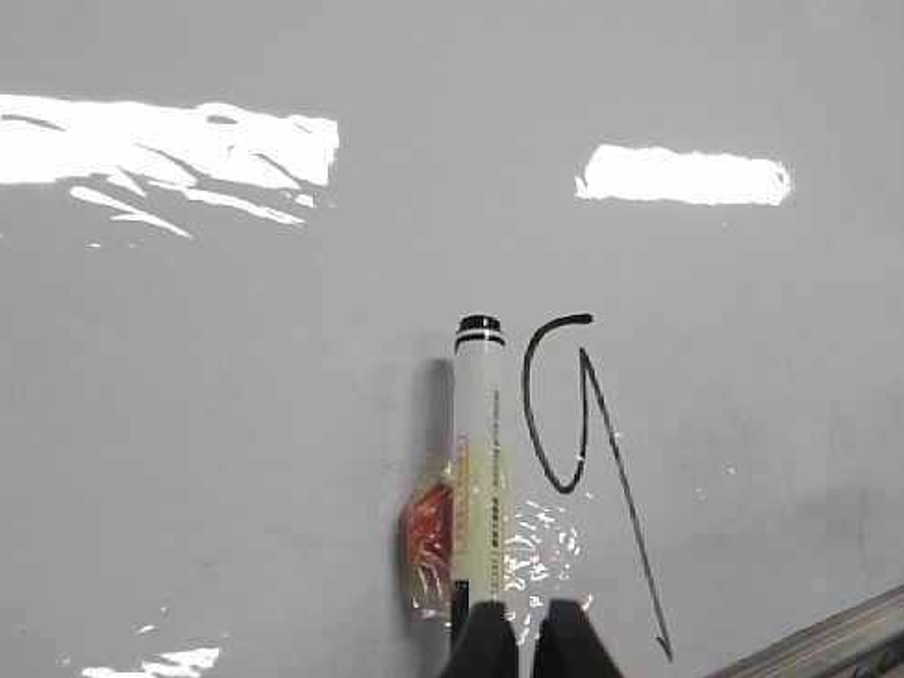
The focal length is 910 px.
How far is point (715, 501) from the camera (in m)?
0.37
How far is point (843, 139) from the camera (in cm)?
49.7
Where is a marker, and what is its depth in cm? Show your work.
Position in the image: (478, 467)
Edges: (452, 474), (502, 474)
Size in the image = 502 − 452 = 50 px
Actual size ≈ 1.5 cm
Distance from the camera = focal length × actual size ÷ size in the image = 910 × 1.5 ÷ 50 = 27.3 cm
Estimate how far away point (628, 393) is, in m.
0.35
